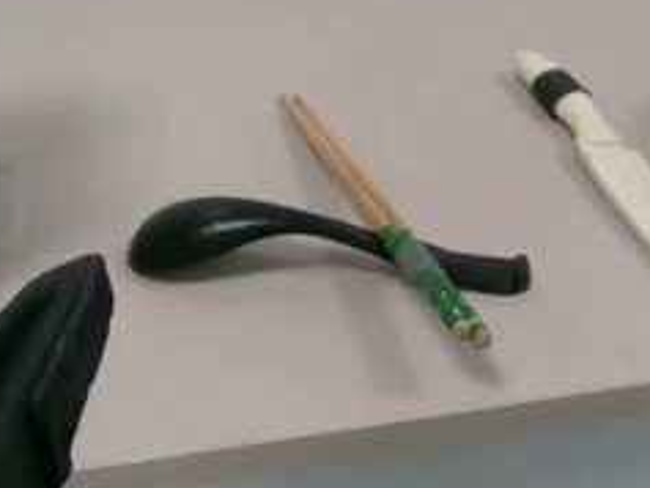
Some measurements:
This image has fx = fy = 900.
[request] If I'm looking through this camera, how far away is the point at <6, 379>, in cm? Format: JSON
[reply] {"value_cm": 11}
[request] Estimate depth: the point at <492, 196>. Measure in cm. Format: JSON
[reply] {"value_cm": 41}
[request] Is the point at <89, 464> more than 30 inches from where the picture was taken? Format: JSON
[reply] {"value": false}
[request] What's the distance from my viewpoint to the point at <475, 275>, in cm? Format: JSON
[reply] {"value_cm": 35}
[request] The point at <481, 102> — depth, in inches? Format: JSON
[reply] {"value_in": 19}
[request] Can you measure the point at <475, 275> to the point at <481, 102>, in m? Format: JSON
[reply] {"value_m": 0.16}
